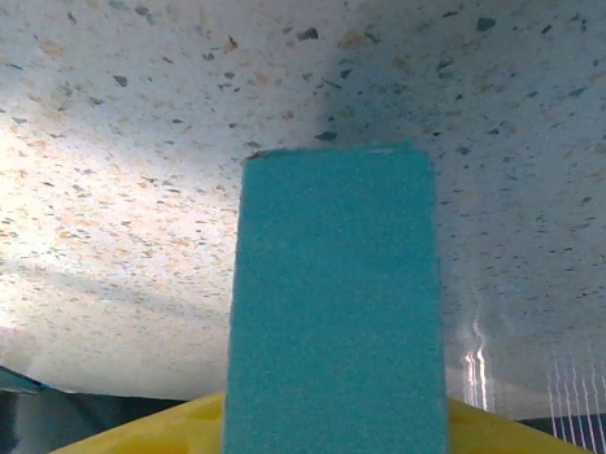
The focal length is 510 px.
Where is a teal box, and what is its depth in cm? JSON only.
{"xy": [336, 444], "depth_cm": 6.2}
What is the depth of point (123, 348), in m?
0.35
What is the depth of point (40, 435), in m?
0.74
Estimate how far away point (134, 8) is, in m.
0.07
